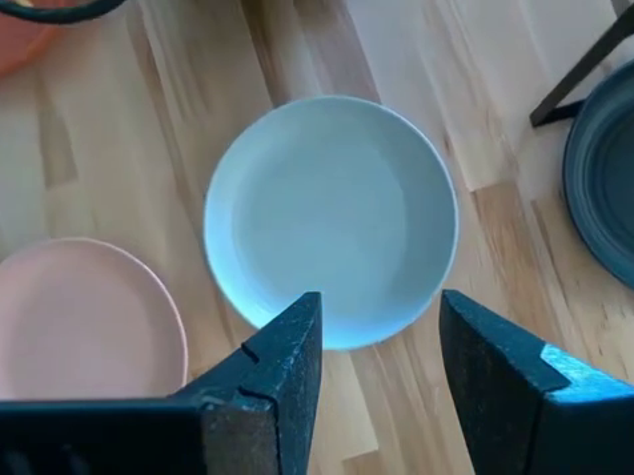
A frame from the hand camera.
- Looking at this image, if the gripper moves 11cm forward, will the fingertips travel beyond the off-white plate @ (330,202)? (Y/N)
- N
- Tell me: does a rightward step of the gripper take it away from the pink plate @ (71,330)? (Y/N)
- Y
- From the viewpoint of the camera, is the off-white plate @ (330,202) to the right or left of the pink plate @ (71,330)?
- right
- To bring the off-white plate @ (330,202) over to the pink plate @ (71,330), does the robot need to move it down or up in the image?
- down
